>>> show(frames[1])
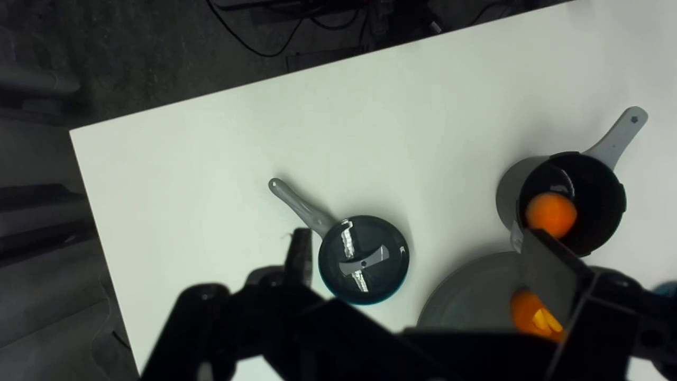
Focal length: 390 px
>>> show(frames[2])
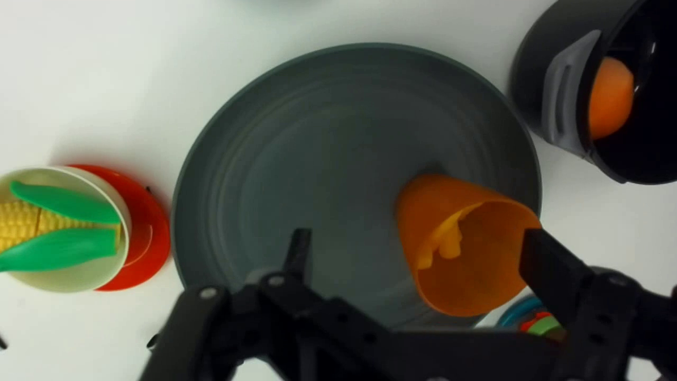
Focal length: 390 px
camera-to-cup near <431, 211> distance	22.9 centimetres
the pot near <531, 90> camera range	23.8 centimetres
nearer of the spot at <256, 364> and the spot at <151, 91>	the spot at <151, 91>
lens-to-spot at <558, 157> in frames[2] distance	30.2 centimetres
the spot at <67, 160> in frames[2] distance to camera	25.2 centimetres
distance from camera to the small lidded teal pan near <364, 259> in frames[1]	48.8 centimetres
